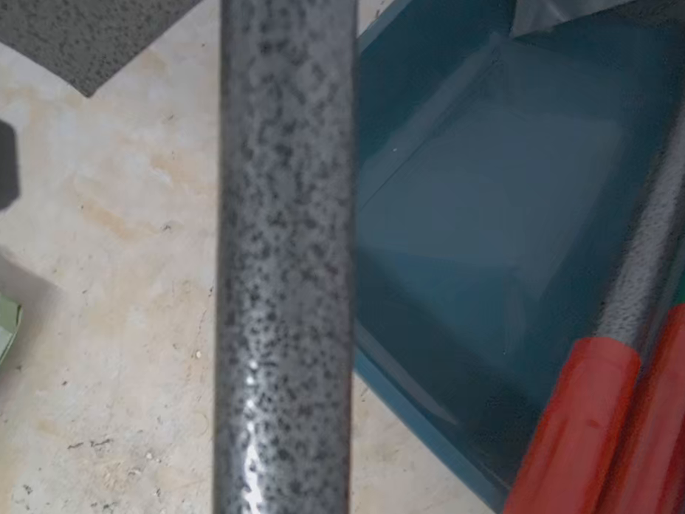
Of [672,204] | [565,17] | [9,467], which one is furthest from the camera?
[565,17]

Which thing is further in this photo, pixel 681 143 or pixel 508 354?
pixel 508 354

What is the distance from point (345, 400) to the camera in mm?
70

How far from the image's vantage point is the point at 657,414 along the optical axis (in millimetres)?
191

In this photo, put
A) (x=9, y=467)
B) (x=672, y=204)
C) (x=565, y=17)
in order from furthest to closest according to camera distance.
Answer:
(x=565, y=17), (x=9, y=467), (x=672, y=204)

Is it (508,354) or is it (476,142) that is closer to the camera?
(508,354)

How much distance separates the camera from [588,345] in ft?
0.677

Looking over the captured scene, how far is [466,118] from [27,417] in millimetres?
320

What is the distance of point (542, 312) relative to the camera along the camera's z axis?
11.34 inches

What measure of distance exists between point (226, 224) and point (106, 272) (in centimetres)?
27.5

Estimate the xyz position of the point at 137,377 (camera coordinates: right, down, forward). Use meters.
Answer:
(-0.127, 0.069, 0.286)

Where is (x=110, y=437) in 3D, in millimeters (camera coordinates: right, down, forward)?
(-141, 101, 274)

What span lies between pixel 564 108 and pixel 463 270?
0.110 metres

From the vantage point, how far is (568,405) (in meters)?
0.191

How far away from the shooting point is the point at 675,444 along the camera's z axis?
0.184 meters

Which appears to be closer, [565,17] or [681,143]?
[681,143]

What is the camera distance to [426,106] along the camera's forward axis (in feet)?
1.042

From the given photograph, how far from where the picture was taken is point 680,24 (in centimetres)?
33.5

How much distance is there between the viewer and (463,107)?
330mm

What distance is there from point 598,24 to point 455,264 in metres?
0.164

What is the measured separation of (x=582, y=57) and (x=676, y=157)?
11.1 centimetres

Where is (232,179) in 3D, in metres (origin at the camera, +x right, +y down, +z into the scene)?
(-0.016, -0.010, 0.073)

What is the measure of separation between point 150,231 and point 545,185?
24.1 cm
